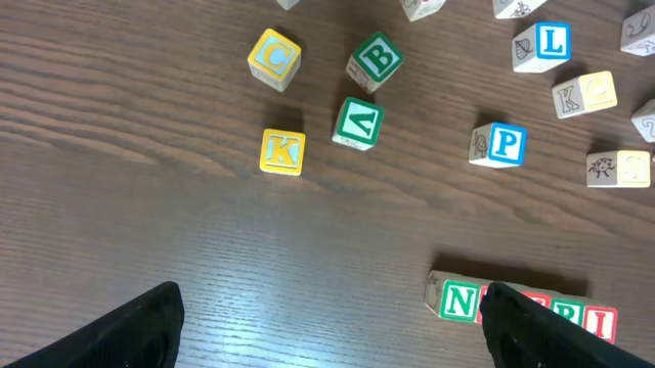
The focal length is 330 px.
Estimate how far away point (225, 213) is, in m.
0.265
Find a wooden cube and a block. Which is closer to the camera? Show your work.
Wooden cube: pixel (617, 168), depth ≈ 27.0 cm
Block: pixel (273, 59), depth ≈ 24.2 cm
Comparison: 24.2 < 27.0
Answer: block
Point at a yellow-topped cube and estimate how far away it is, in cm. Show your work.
Location: (282, 143)
Endpoints: (261, 149), (303, 155)
Apparent size = √((303 - 261)² + (155 - 149)²) = 42 px
True size ≈ 3.0 cm
Distance from the camera = focal length · true size / apparent size = 330 · 3.0 / 42 = 23.6 cm
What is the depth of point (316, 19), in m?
0.275
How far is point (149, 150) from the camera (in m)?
0.259
